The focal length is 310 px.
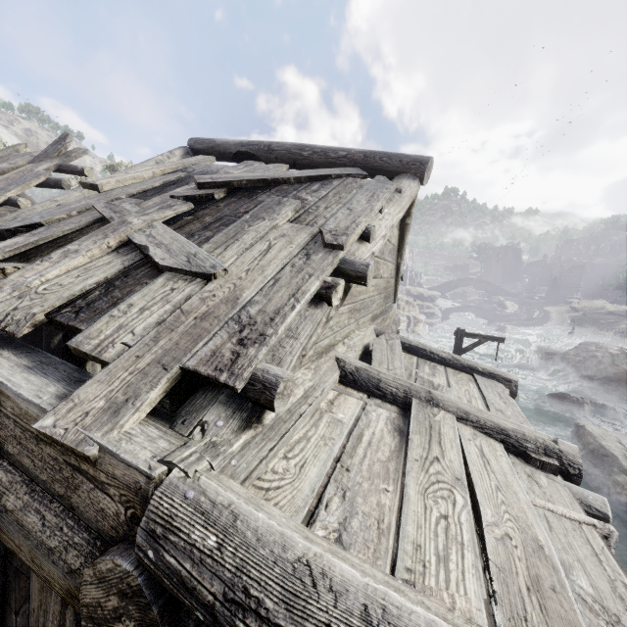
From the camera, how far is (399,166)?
4957 mm

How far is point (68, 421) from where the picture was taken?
150cm

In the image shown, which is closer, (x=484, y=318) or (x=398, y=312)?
(x=398, y=312)

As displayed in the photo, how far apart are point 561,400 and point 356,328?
18.6 metres

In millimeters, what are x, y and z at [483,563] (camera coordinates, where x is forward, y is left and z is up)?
(1549, -840, -1237)

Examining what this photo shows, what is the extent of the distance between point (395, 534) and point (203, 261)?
7.31 feet

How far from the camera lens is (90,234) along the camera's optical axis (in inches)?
119

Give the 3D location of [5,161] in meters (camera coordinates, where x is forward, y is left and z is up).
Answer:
(7.27, 7.15, 3.53)

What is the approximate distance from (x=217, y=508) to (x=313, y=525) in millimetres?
509

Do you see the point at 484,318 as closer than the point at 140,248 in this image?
No

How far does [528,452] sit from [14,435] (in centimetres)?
365

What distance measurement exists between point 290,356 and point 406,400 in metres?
1.49

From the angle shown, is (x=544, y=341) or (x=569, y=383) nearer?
(x=569, y=383)

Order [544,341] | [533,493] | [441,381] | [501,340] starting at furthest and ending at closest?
[544,341] > [501,340] > [441,381] > [533,493]

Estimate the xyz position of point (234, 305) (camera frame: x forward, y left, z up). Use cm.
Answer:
(220, 55, 6)

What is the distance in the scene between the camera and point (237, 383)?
1.66m

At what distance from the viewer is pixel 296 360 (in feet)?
7.03

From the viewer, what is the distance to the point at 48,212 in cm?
362

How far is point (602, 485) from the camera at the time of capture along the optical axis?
11.0 m

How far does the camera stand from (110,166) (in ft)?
80.0

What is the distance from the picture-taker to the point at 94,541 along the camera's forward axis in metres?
1.42

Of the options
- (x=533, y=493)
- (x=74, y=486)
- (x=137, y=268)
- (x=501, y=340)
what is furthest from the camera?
(x=501, y=340)

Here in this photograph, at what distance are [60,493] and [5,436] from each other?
53cm
